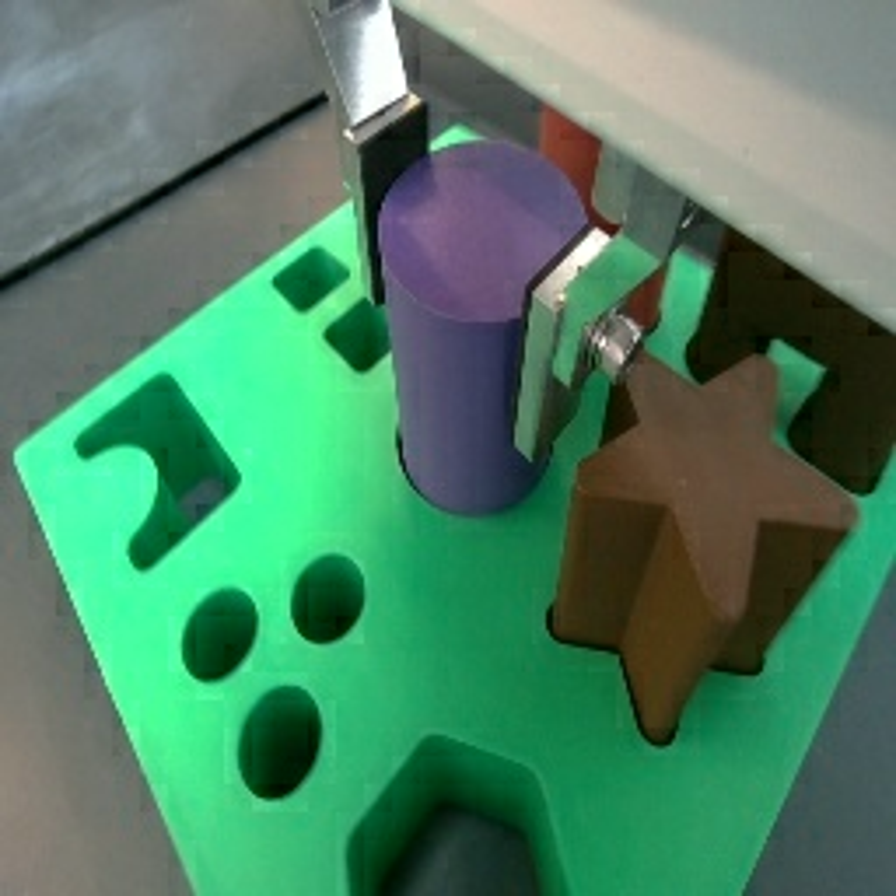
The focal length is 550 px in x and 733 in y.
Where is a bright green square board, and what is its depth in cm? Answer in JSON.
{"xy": [446, 684], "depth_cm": 14.4}
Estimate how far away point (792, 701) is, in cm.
13.6
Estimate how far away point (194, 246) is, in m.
0.337
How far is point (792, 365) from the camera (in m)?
0.189
